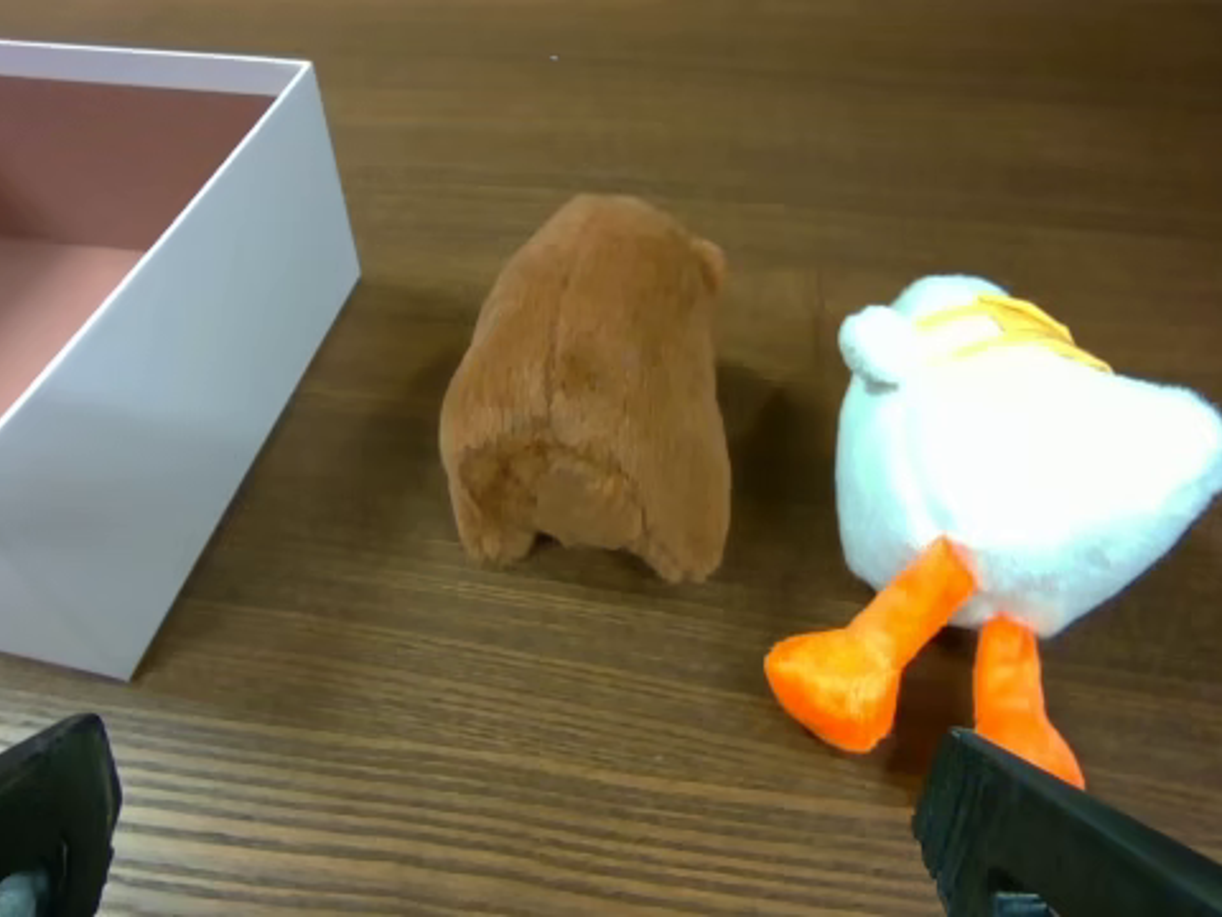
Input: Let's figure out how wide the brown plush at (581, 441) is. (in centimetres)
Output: Around 7.3 centimetres across.
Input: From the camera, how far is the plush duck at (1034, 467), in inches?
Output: 7.6 inches, roughly.
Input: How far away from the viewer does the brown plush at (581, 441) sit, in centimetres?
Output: It's roughly 20.5 centimetres from the lens.
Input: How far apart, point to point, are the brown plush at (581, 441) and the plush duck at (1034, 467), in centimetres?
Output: It comes to 10.7 centimetres.
